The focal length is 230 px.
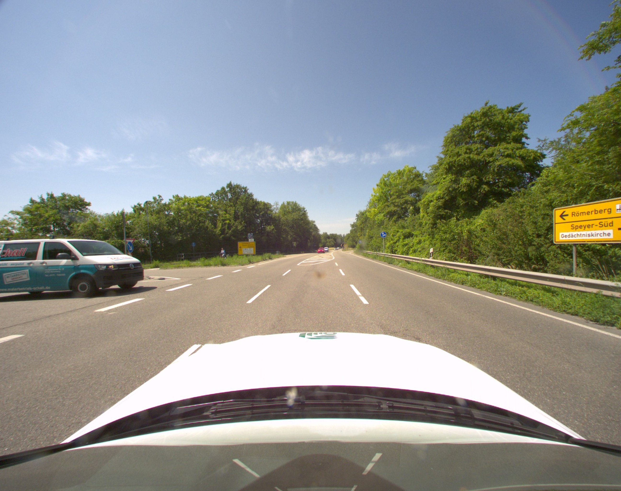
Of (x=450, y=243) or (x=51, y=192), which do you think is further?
(x=51, y=192)

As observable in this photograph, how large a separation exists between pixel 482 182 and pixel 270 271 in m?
14.6

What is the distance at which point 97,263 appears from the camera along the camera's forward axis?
741 cm

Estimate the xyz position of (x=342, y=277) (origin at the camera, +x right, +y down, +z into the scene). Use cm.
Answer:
(129, 154, 1092)

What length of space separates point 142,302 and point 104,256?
117 inches

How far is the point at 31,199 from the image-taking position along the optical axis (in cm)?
3047

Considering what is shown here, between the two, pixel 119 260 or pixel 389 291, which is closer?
pixel 389 291

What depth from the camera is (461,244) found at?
42.3 ft

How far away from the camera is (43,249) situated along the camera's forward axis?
24.3 feet

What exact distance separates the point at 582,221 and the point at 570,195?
2.41m

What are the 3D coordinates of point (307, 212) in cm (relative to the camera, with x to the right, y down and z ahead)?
(-225, -1021, 7573)

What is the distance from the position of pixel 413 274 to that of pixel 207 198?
1579 inches

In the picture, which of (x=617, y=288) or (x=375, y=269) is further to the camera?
(x=375, y=269)

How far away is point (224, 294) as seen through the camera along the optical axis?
7403 mm

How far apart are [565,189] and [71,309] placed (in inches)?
646

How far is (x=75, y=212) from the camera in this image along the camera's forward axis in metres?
31.4

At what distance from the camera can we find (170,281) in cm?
1057

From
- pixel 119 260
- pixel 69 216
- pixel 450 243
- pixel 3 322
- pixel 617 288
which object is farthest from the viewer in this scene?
pixel 69 216

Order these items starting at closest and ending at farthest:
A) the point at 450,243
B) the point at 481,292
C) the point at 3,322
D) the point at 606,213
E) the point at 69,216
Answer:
1. the point at 3,322
2. the point at 606,213
3. the point at 481,292
4. the point at 450,243
5. the point at 69,216

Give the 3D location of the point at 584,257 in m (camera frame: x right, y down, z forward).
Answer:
(8.26, 0.39, 7.12)

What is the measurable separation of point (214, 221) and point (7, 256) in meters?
40.0

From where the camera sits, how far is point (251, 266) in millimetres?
18059

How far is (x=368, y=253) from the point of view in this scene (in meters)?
30.5
